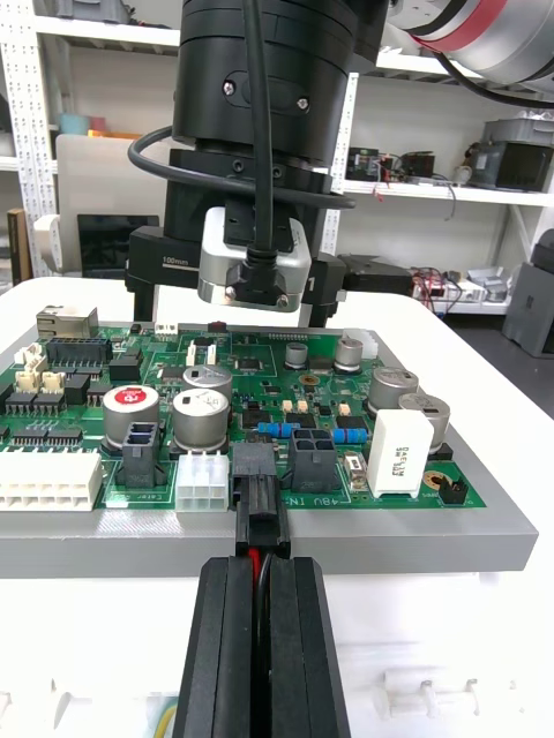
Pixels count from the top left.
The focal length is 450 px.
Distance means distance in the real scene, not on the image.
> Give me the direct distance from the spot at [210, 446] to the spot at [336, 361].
~3 inches
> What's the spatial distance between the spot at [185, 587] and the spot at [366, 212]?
~108 inches
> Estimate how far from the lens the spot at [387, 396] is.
~7 inches
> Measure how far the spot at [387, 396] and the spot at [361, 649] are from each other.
~3 inches
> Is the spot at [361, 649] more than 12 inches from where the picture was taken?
No
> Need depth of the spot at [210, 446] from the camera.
~6 inches
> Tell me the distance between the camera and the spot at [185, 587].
~5 inches
